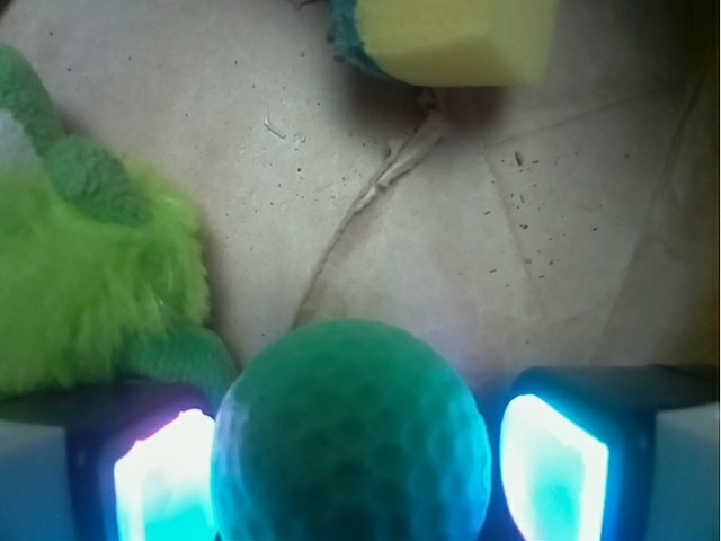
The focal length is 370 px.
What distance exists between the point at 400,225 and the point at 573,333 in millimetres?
47

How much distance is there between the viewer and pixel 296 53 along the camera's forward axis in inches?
3.26

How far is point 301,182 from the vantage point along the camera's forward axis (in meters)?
0.085

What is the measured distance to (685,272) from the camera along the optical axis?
8.1 cm

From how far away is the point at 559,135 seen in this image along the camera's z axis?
82 millimetres

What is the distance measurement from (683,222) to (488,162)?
49mm

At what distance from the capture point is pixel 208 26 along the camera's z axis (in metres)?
0.081

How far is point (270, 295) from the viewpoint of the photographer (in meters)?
0.087

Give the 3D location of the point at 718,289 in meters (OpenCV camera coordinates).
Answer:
(0.089, 0.003, 0.079)

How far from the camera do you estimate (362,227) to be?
0.086 m

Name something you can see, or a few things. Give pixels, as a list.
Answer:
- green ball [350, 434]

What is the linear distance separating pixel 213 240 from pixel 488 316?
0.217 feet

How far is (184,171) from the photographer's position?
8.4 cm

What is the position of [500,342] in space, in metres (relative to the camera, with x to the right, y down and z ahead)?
(0.037, 0.015, 0.085)

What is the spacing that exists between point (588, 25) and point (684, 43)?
26 mm
